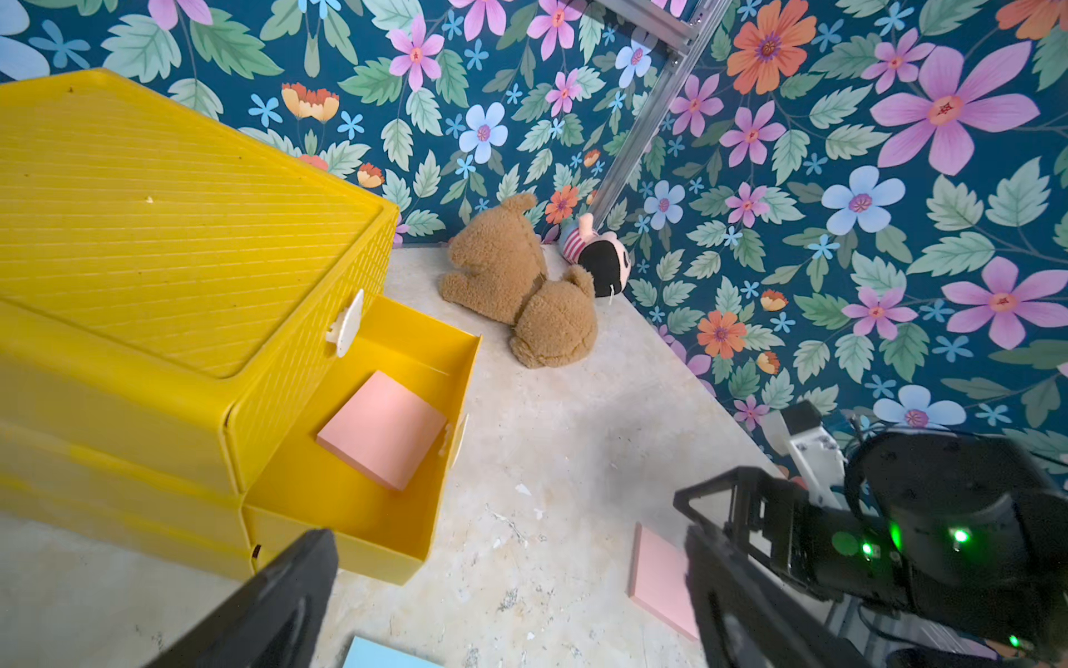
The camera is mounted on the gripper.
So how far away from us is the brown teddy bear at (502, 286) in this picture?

50.9 cm from the camera.

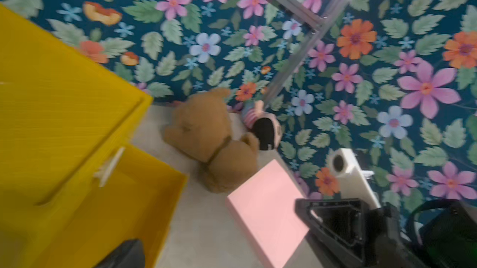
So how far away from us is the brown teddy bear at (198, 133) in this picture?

54.8 cm from the camera.

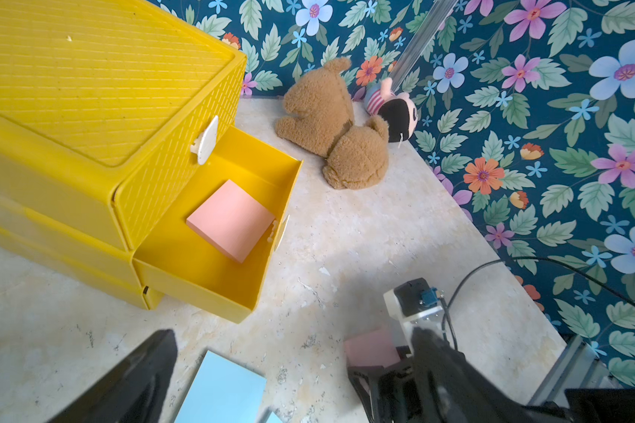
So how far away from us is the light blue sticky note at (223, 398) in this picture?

27.1 cm from the camera.

